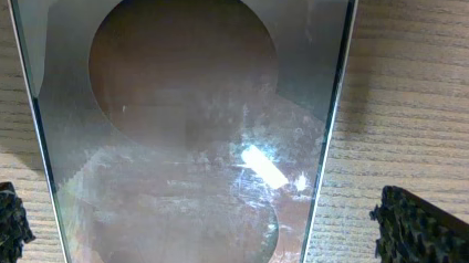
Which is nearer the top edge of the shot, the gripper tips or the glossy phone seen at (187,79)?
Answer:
the glossy phone seen at (187,79)
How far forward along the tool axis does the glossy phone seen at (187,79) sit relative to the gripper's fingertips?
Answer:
around 0.012 m
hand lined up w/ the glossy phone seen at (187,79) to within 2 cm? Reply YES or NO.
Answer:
NO
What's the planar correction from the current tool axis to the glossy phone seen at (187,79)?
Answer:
left 0.005 m and up 0.032 m
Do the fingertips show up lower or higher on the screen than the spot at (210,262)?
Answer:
higher
